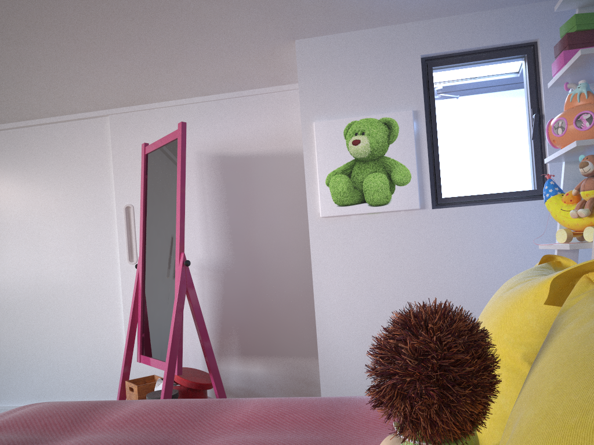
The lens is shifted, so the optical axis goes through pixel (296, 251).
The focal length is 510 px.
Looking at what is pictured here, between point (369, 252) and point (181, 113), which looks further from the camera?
point (181, 113)

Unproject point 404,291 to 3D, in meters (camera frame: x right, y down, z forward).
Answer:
(0.48, 0.19, 2.32)

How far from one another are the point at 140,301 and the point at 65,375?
890mm

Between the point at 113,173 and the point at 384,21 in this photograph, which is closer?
the point at 384,21

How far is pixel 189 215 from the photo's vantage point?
9.51 feet

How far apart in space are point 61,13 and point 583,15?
2015 millimetres

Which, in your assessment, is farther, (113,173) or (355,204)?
(113,173)

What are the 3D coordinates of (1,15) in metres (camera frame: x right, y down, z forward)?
(-1.26, -1.00, 2.18)

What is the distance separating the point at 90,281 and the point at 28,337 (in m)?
0.55

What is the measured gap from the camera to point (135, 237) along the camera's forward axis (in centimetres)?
296

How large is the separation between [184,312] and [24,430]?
5.34 ft

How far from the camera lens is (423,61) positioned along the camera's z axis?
2.32 meters

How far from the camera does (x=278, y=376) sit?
281 centimetres

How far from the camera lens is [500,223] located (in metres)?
2.23

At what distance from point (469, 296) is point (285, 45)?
144cm

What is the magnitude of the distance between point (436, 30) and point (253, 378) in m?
1.97

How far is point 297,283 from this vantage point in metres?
2.78

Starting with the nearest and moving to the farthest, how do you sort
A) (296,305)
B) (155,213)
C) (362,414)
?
(362,414) < (155,213) < (296,305)

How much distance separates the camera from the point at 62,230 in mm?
3081

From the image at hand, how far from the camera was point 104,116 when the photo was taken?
9.86 feet

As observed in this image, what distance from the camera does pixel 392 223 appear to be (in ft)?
7.62

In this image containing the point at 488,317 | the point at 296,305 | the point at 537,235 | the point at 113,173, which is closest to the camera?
the point at 488,317

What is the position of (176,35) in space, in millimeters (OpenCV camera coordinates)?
(-551, -984, 2340)
